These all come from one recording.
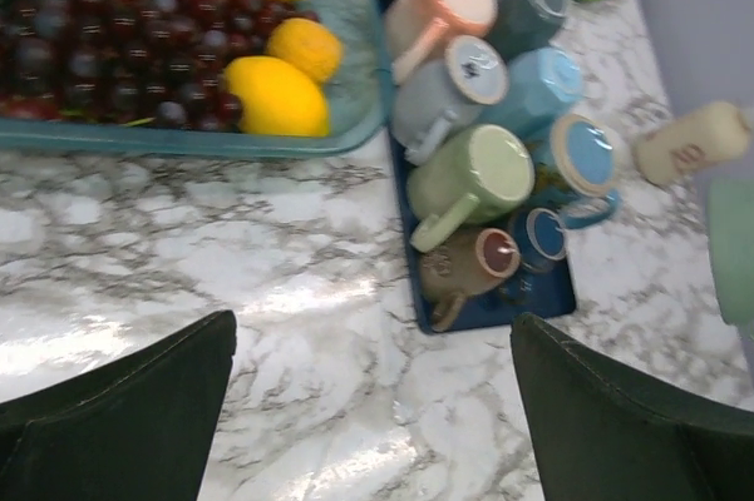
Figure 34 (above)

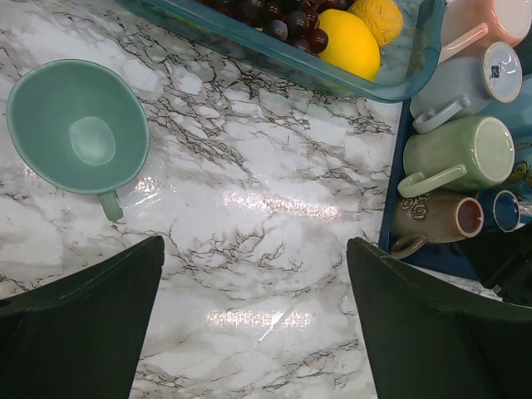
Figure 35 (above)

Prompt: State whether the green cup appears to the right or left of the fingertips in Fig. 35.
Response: Left.

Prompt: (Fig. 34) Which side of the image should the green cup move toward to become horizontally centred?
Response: Left.

